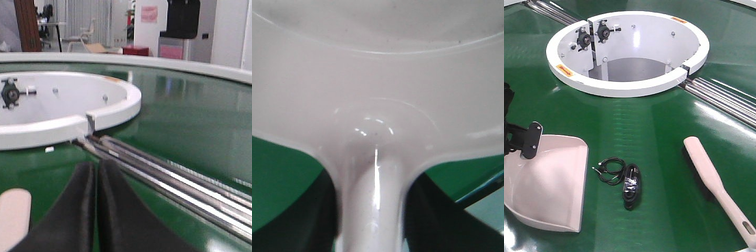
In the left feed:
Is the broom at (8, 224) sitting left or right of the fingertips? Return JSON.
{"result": "left"}
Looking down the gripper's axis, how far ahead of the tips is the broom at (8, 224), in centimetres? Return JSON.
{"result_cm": 16.7}
